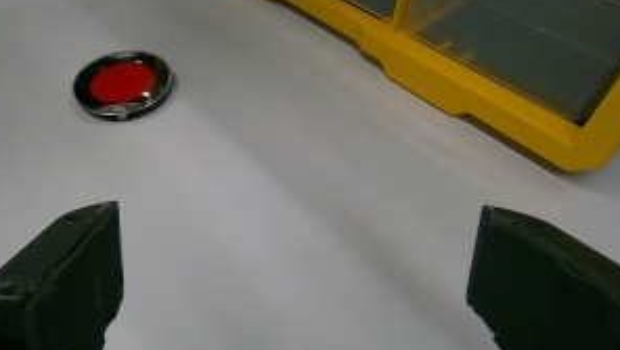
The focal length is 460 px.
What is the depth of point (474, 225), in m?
0.221
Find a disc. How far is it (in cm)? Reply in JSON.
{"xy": [122, 84], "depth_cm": 28.8}
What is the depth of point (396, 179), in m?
0.241
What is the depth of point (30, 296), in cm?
6.4
